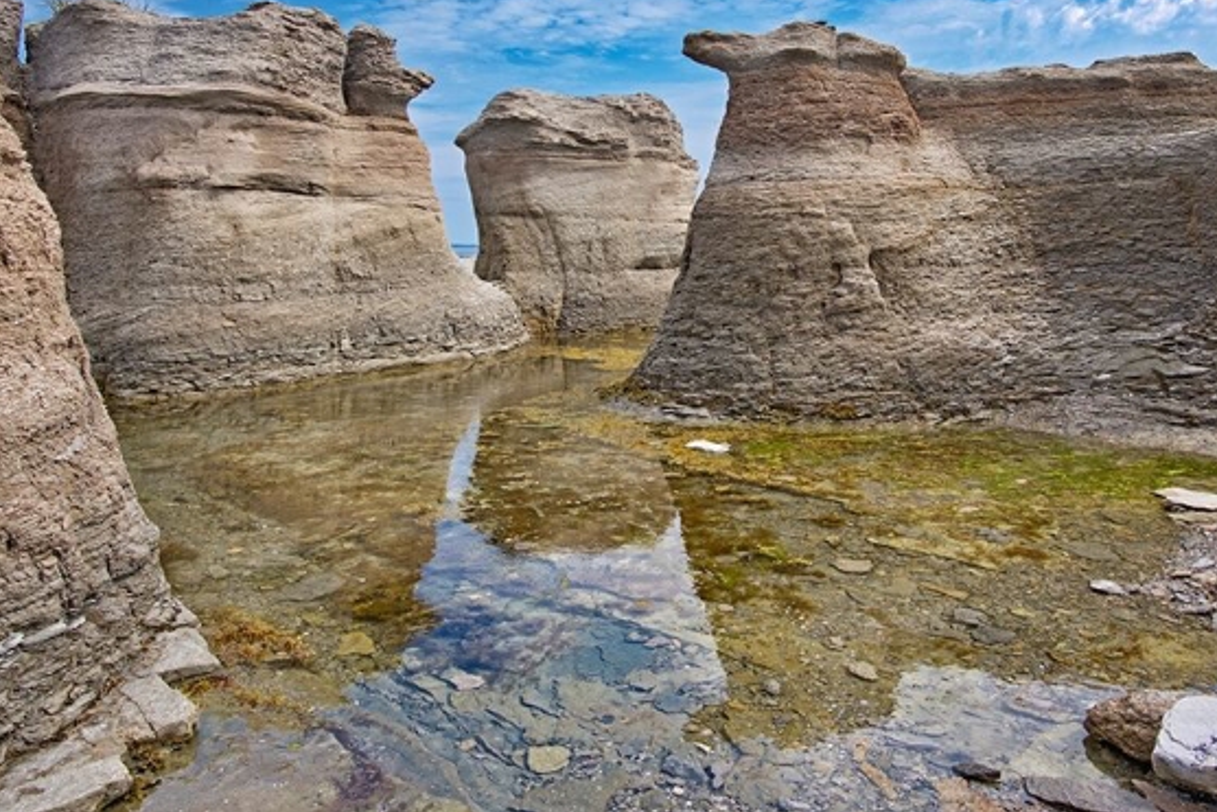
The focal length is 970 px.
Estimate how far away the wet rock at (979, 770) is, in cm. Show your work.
Endpoints: (952, 768), (1002, 775)
True size ≈ 23.3 cm
Apparent size = √((1002 - 952)² + (775 - 768)²) = 50 px
Distance from the camera = focal length × true size / apparent size = 970 × 23.3 / 50 = 452.0 cm
